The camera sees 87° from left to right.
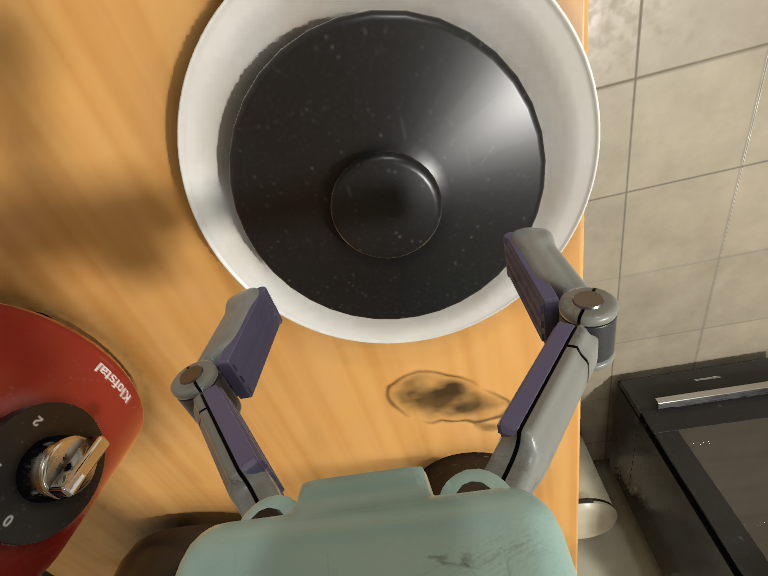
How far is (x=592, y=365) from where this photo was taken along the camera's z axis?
0.282 feet

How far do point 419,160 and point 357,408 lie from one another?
21.2 cm

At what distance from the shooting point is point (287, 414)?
326mm

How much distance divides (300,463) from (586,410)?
1660mm

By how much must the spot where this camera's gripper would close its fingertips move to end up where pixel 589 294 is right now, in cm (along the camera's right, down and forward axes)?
(4.6, 0.1, -3.9)

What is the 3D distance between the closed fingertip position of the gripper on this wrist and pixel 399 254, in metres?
0.064

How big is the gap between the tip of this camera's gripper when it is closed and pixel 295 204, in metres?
0.084

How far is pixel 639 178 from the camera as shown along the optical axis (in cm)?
113.6

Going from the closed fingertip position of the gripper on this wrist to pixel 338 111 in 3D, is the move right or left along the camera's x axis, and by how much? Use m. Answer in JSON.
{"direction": "left", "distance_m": 0.019}

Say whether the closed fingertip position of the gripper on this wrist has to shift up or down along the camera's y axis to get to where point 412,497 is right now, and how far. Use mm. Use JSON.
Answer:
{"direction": "down", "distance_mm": 30}

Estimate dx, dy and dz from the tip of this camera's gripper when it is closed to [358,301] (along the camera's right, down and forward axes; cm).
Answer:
(-1.4, 0.7, 9.4)

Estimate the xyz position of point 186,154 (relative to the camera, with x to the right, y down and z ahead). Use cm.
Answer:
(-9.3, -6.3, 19.0)

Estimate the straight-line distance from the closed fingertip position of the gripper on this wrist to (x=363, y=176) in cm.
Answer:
6.2

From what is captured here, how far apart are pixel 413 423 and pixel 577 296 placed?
0.264 meters

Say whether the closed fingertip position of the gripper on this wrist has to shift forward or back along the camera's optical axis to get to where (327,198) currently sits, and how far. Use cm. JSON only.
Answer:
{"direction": "forward", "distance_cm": 5.8}

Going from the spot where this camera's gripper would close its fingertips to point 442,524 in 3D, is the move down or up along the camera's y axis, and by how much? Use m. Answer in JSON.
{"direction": "down", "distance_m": 0.030}

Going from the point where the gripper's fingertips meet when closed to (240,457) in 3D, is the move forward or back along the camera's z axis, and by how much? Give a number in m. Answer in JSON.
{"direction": "back", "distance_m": 0.049}

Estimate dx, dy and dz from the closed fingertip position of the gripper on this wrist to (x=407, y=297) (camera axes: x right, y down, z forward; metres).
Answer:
(0.013, 0.005, 0.091)

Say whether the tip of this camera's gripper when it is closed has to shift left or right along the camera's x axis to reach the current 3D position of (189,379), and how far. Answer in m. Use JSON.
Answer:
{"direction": "left", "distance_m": 0.049}

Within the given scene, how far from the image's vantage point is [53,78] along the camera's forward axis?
0.190 metres
